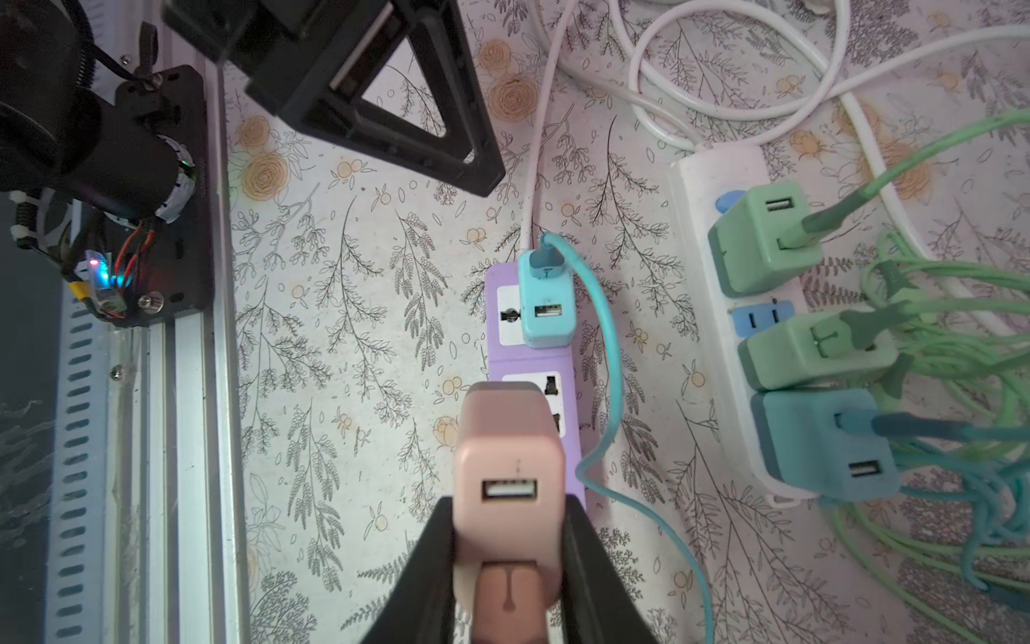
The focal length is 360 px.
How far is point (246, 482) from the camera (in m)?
0.240
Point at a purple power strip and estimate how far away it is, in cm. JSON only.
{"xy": [530, 361], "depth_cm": 20.8}
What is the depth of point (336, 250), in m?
0.267
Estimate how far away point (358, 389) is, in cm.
24.6
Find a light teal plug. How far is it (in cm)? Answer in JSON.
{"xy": [543, 307], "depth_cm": 17.0}
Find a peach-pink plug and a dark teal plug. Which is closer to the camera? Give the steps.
Peach-pink plug: pixel (507, 446), depth ~ 7.6 cm
Dark teal plug: pixel (824, 440), depth ~ 14.8 cm
Depths: 7.6 < 14.8
Answer: peach-pink plug
